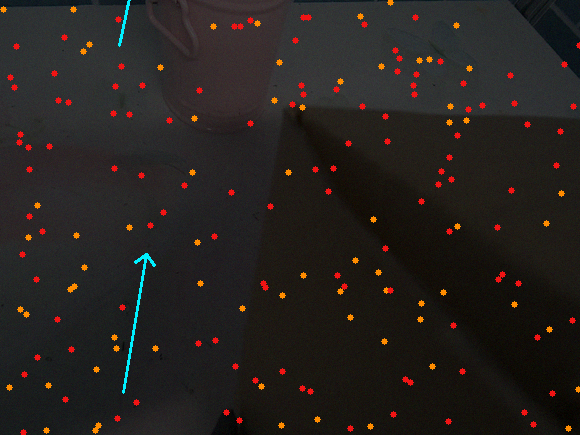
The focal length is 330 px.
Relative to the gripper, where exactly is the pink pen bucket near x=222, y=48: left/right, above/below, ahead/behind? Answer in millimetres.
Left 27 millimetres, up 91 millimetres, forward 187 millimetres.

